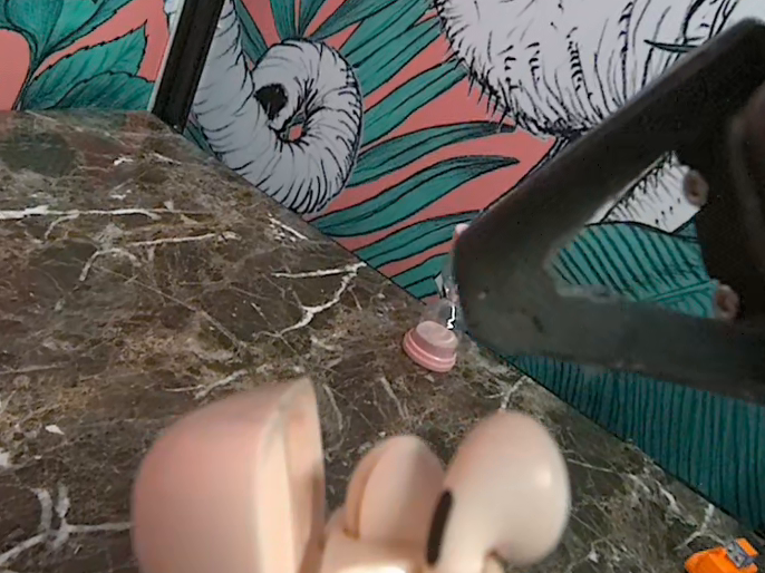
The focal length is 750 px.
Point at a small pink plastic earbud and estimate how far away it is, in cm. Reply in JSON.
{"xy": [502, 510], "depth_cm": 7.8}
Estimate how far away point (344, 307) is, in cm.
60.7
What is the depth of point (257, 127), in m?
0.84
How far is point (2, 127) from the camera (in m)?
0.62
